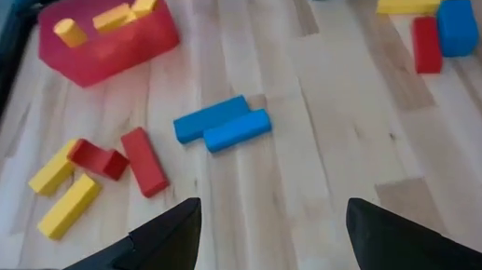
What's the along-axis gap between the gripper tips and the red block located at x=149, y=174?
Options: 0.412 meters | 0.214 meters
0.214 meters
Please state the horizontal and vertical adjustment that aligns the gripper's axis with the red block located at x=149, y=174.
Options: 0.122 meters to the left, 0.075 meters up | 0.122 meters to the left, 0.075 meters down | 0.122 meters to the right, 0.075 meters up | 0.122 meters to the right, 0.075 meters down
0.122 meters to the left, 0.075 meters down
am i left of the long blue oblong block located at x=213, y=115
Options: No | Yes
No
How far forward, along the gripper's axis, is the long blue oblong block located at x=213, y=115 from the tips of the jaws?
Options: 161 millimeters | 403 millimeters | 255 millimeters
255 millimeters
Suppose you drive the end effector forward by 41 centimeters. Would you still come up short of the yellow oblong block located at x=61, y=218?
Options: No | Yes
No
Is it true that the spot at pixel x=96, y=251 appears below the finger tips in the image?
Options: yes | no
yes
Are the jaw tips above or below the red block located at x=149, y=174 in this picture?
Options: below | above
below
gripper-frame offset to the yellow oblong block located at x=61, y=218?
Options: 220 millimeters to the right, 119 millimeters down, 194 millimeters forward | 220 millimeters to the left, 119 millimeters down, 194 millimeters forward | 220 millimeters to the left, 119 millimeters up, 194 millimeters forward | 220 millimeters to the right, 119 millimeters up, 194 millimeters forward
220 millimeters to the left, 119 millimeters down, 194 millimeters forward
